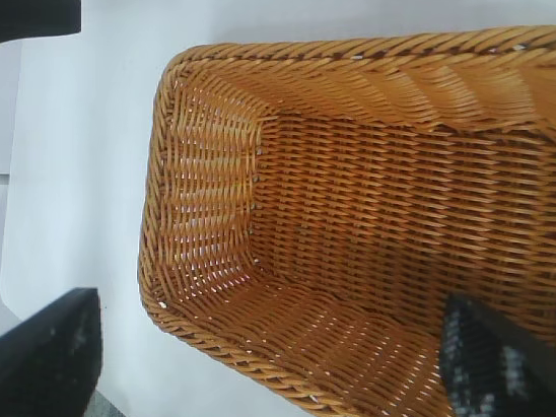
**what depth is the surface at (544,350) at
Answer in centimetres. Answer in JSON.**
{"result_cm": 9.5}

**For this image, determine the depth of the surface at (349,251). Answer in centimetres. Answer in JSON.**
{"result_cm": 34.7}

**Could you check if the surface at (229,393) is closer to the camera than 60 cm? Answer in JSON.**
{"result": true}

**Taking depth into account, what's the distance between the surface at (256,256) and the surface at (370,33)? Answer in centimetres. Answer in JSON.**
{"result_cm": 18.0}

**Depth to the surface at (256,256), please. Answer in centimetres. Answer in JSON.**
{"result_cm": 39.9}

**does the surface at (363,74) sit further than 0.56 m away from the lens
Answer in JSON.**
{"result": false}

